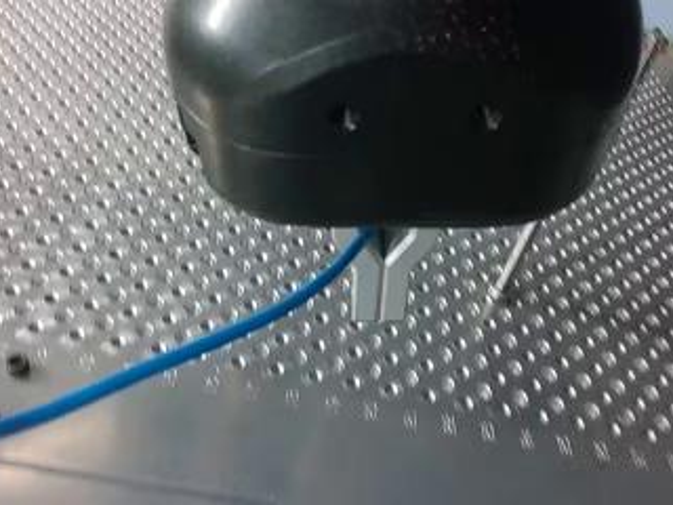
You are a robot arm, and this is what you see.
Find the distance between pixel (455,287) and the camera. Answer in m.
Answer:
0.395 metres.
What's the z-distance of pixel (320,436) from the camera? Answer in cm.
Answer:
About 29.9 centimetres.
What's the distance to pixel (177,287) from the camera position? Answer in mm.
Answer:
352 millimetres from the camera.
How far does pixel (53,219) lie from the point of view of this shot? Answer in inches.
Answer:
14.8 inches from the camera.
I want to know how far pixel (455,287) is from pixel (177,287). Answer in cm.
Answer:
Close to 16.7 centimetres.
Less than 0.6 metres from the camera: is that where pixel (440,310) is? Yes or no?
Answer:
yes
